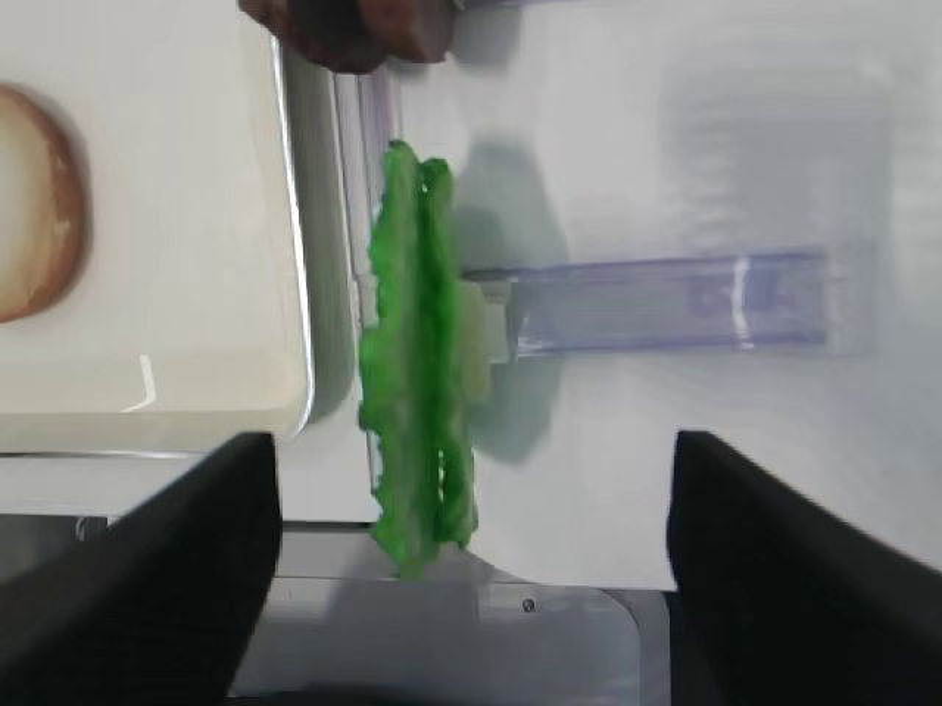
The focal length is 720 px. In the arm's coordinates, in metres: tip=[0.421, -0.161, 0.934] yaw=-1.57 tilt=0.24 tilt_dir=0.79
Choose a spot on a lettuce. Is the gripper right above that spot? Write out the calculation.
Lettuce: at (418, 381)
Where the gripper would land: (540, 312)
Gap right in the picture: about -0.021 m
Gap up in the picture: about 0.003 m
Picture right, in the arm's axes = (cos(yaw), sin(yaw)) = (cos(-1.57), sin(-1.57)) = (0.001, -1.000)
Picture up, in the arm's axes = (-sin(yaw), cos(yaw)) = (1.000, 0.001)
Move = gap right * picture right + gap up * picture up = -0.021 * (0.001, -1.000) + 0.003 * (1.000, 0.001) = (0.003, 0.021) m
Target = tip + move = (0.421, -0.161) + (0.003, 0.021) = (0.424, -0.140) m
Length of the move = sqrt(0.003^2 + 0.021^2) = 0.021 m
Lined up (within 0.02 m)? 0.021 >= 0.02, so no
